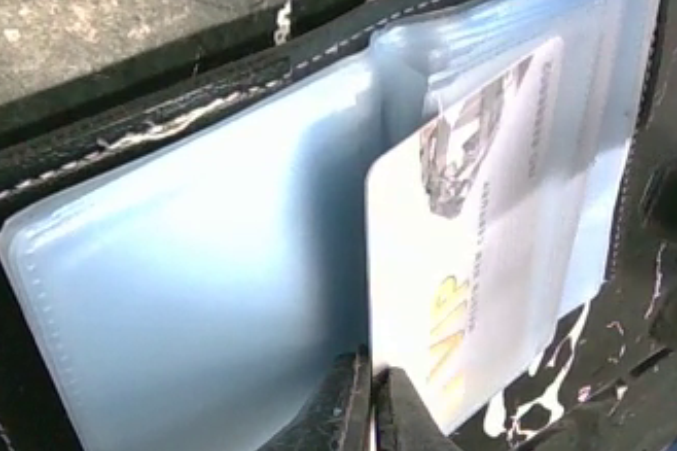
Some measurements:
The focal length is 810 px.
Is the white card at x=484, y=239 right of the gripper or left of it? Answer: right
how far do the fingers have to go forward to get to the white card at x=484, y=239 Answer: 0.9 inches
